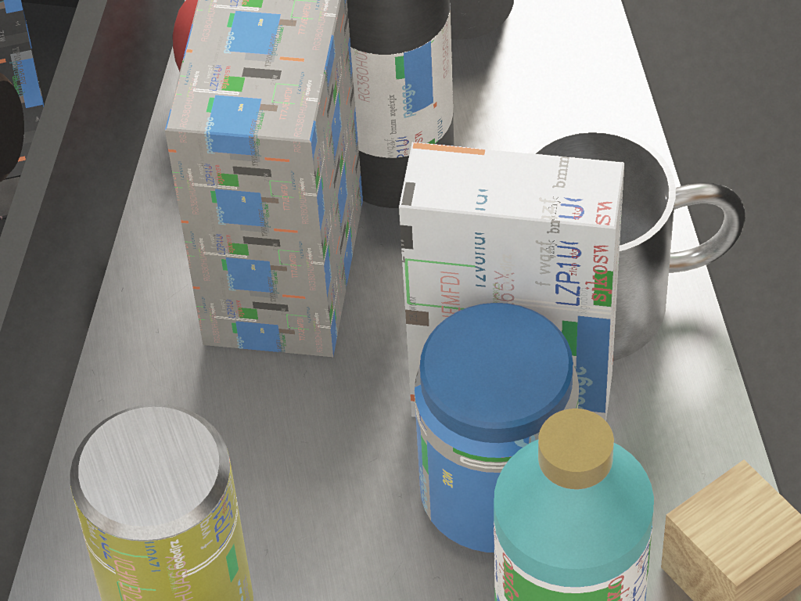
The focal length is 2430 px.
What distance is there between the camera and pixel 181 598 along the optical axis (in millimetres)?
1023

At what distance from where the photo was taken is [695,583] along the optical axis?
107.8 centimetres

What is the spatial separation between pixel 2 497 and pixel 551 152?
0.983ft

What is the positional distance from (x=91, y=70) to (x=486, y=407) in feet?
0.866

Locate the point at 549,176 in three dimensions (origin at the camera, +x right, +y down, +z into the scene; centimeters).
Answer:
(6.3, -5.2, 103.1)

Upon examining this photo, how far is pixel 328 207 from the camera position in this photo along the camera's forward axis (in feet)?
3.651

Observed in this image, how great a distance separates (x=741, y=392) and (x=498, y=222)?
195 millimetres

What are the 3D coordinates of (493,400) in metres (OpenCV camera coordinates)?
(0.040, 0.042, 1.030)

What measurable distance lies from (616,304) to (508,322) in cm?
7.9

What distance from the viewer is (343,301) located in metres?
1.194

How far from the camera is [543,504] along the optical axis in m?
0.980

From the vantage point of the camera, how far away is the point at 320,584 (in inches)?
43.38

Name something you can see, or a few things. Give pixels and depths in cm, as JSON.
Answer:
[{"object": "can", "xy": [160, 508], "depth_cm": 98.6}, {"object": "bottle", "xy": [572, 516], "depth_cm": 97.6}]

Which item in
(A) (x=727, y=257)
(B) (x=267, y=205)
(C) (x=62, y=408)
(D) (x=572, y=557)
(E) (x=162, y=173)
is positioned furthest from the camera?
(A) (x=727, y=257)

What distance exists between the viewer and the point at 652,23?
188.9 centimetres

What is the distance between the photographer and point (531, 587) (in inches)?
39.64

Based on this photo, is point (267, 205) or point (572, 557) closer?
point (572, 557)

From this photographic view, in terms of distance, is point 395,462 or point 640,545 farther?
point 395,462
